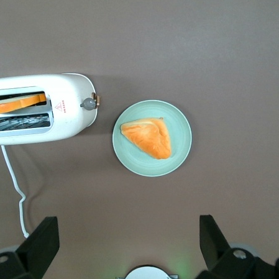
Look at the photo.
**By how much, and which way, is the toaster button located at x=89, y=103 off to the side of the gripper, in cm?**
The lateral shift required before the jaws line up with the toaster button located at x=89, y=103 is 10.2 centimetres left.

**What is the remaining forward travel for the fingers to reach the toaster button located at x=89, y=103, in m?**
The remaining forward travel before the fingers are even with the toaster button located at x=89, y=103 is 0.318 metres.

